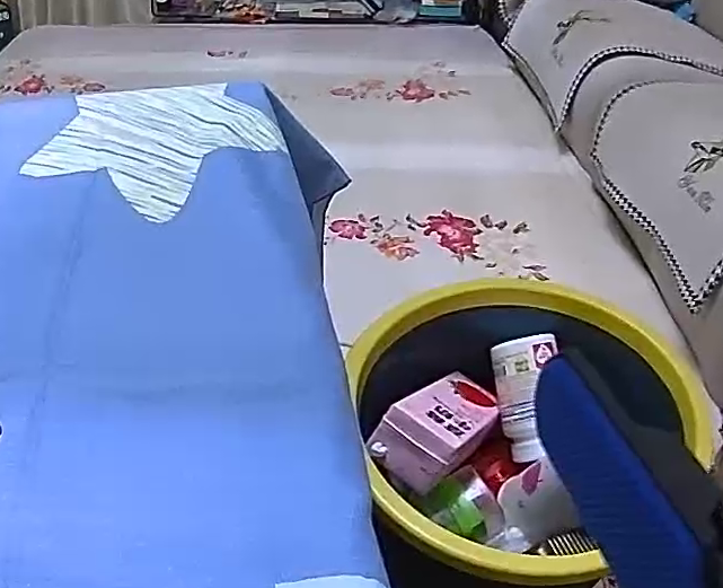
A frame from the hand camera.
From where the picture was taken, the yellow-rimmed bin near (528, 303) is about 0.489m away.
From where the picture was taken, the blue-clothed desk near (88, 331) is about 0.365m away.
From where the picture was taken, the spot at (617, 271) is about 1.308m away.
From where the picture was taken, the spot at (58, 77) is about 1.997m away.
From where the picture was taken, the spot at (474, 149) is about 1.687m away.
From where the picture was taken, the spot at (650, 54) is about 1.488m away.
